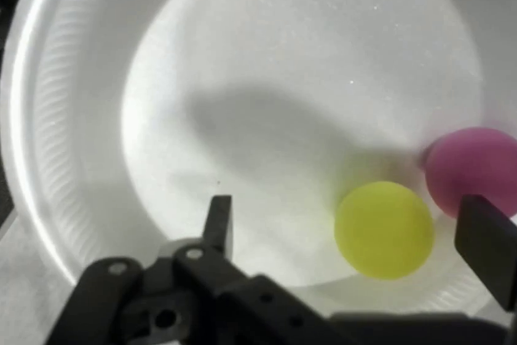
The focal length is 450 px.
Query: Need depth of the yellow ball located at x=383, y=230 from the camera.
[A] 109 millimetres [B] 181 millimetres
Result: [B]
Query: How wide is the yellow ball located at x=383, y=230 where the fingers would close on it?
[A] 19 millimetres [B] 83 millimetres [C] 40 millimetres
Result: [C]
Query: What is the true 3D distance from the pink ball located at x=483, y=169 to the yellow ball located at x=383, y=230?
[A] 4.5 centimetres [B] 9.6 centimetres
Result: [A]
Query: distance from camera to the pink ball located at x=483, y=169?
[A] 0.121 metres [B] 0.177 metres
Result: [B]
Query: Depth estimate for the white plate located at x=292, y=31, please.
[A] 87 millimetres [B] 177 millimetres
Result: [B]
